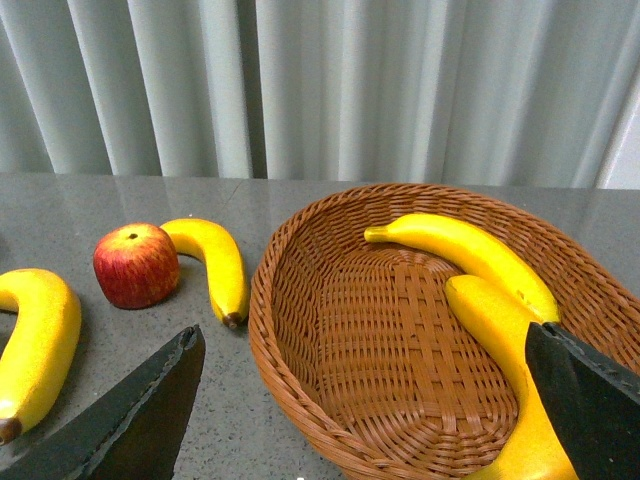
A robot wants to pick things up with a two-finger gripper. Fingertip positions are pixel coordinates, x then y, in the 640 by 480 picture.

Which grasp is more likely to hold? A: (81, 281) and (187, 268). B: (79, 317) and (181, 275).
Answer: A

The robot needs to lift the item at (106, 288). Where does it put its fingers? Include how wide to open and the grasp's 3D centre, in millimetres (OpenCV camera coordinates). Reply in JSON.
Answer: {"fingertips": [[83, 281], [189, 256]], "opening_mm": 90, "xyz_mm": [-164, 21, 357]}

